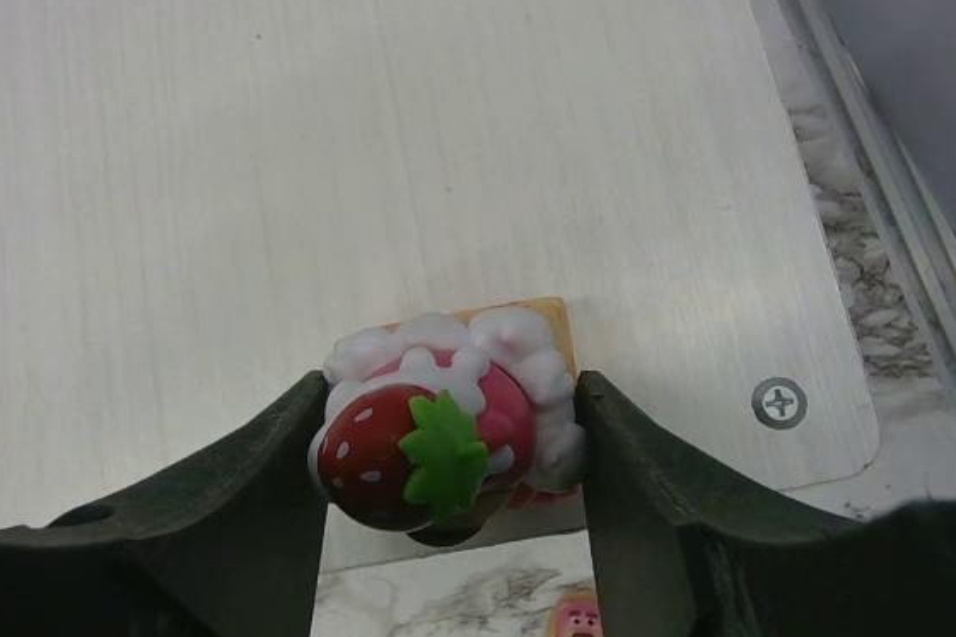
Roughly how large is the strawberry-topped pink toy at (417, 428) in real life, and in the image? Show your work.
True size ≈ 5.0 cm
Edges: (309, 451), (570, 397)
Apparent size = √((570 - 309)² + (451 - 397)²) = 267 px
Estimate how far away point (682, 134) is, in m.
0.167
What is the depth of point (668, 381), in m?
0.158
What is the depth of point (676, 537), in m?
0.073
